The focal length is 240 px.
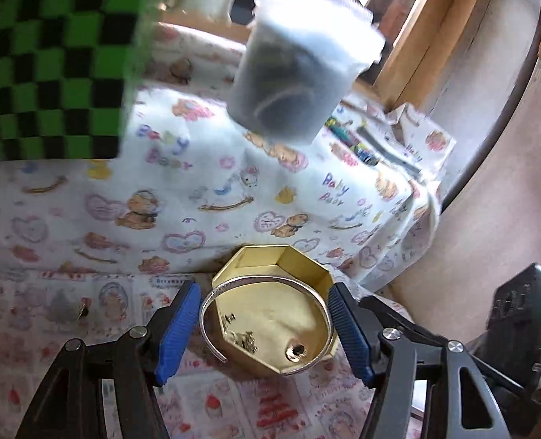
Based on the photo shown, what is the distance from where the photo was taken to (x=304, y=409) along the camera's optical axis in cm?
16.8

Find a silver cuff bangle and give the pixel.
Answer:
(260, 278)

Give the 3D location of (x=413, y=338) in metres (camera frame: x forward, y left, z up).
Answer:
(0.119, -0.092, -0.075)

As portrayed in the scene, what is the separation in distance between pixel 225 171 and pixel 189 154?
2.8cm

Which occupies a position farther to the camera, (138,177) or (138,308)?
(138,308)

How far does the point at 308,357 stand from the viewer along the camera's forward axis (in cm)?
20.1

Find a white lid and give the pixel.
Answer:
[322,20]

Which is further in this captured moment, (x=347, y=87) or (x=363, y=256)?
(x=363, y=256)

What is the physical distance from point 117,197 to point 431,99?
0.45 m

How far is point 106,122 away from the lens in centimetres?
7.6

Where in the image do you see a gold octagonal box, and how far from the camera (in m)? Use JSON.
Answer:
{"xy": [305, 271], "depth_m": 0.256}

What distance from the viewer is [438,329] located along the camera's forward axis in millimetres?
295

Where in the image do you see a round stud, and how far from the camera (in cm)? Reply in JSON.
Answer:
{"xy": [296, 352], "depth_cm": 20.4}

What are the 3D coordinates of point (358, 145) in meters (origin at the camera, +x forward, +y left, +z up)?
(0.222, -0.089, 0.075)

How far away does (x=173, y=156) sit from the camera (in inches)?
4.96

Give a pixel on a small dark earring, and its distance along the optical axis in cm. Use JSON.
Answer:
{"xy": [83, 311], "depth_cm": 14.8}

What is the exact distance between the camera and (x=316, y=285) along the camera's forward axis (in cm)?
25.6

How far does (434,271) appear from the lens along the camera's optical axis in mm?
318

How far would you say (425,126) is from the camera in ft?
0.94

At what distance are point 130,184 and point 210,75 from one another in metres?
0.13

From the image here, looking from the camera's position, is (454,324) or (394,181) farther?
(454,324)

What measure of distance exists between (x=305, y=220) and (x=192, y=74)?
17.4cm
